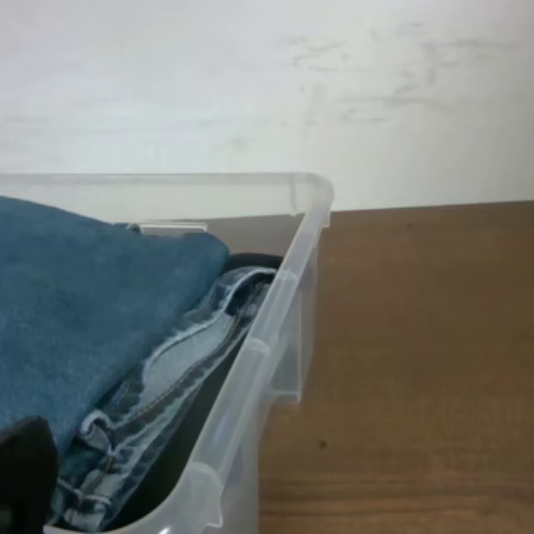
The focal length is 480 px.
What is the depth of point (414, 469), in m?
0.29
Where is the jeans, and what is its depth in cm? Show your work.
Pixel: (128, 429)
Endpoints: (132, 372), (185, 410)
Apparent size = sqrt((185 - 132)^2 + (410 - 372)^2) = 65 px
Actual size: about 2.9 cm
Distance from the camera = focal length * actual size / apparent size = 480 * 2.9 / 65 = 21.4 cm
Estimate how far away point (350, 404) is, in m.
0.34
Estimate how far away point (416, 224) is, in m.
0.58
